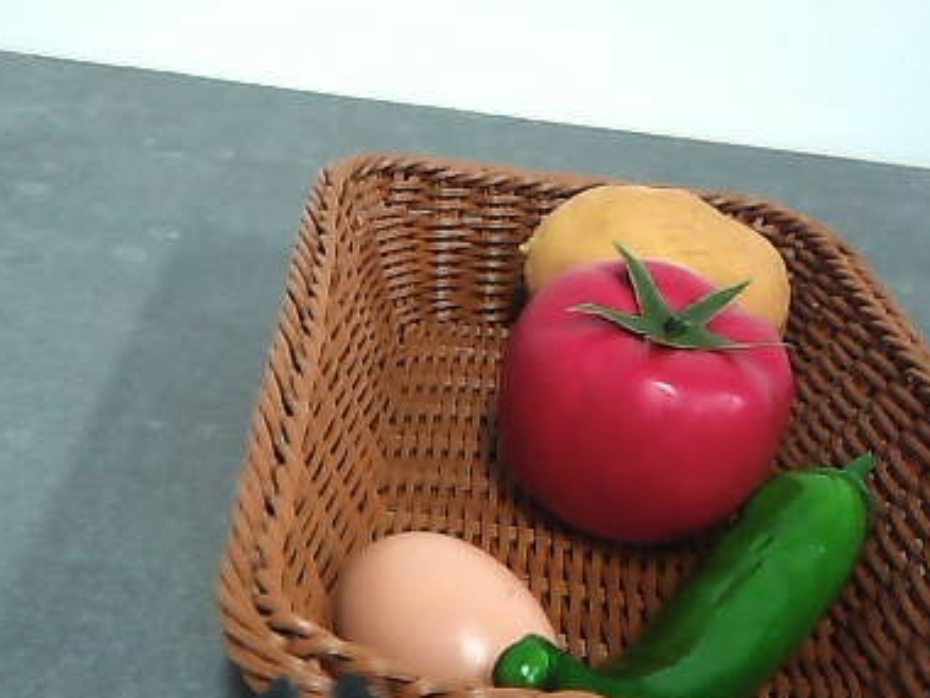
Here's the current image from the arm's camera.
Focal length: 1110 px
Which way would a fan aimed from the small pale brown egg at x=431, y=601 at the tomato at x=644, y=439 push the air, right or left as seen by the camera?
right
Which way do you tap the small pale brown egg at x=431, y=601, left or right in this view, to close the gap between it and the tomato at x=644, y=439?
right
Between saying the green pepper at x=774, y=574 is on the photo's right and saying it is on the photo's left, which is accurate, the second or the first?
the first
